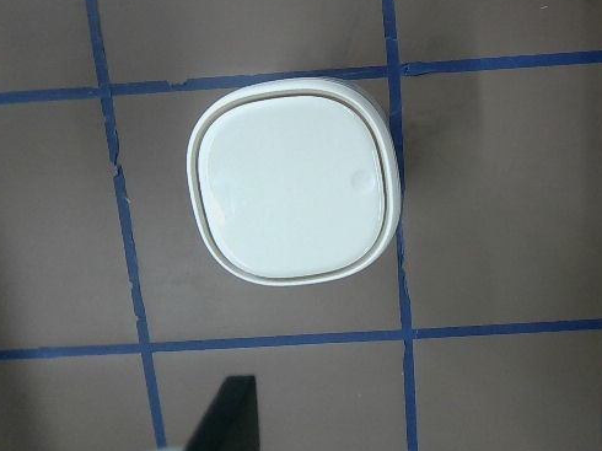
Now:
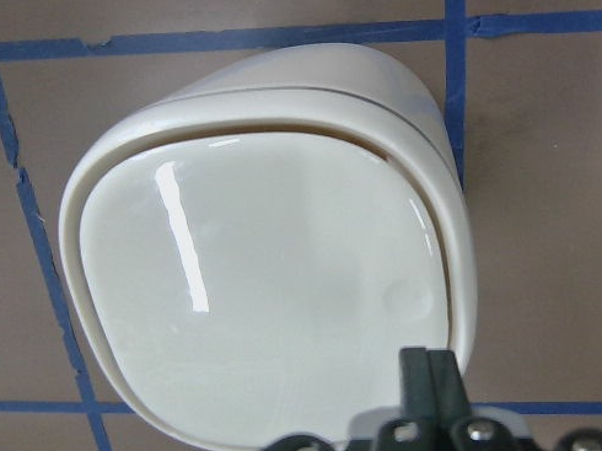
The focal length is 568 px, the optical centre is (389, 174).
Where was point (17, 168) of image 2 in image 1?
[116, 166]
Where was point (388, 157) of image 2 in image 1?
[354, 109]
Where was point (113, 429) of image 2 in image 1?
[159, 365]
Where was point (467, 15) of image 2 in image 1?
[400, 63]
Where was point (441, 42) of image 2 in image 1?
[386, 79]
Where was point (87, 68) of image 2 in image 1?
[170, 98]
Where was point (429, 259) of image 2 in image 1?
[373, 159]
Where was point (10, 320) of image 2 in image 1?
[94, 278]
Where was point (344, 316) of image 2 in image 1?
[332, 192]
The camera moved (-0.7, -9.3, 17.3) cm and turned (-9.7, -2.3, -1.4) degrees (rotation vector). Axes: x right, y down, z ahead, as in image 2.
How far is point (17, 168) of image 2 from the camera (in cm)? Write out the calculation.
Same point in image 1: (116, 166)
Lens distortion: small
Without the rotation = (116, 166) rotated by (9.7, 2.3, 1.4) degrees = (141, 63)
Disparity in x = 141 - 17 = 124 px
Pixels from centre = 141 - 389 = -248 px
Depth = (focal length * move right - pixels from centre * move ahead) / disparity = (568 * (-0.7) - (-248) * 17.3) / 124 = (-397.6 - (-4290.4)) / 124 = 3892.8 / 124 = 31.4 cm
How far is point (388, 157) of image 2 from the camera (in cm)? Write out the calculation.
Same point in image 1: (354, 109)
Lens distortion: small
Without the rotation = (354, 109) rotated by (9.7, 2.3, 1.4) degrees = (379, 8)
Disparity in y = 8 - 157 = -149 px
Pixels from centre = 8 - 174 = -166 px
Depth = (focal length * move down - pixels from centre * move ahead) / disparity = (568 * (-9.3) - (-166) * 17.3) / (-149) = (-5282.4 - (-2871.8)) / (-149) = -2410.6 / (-149) = 16.2 cm
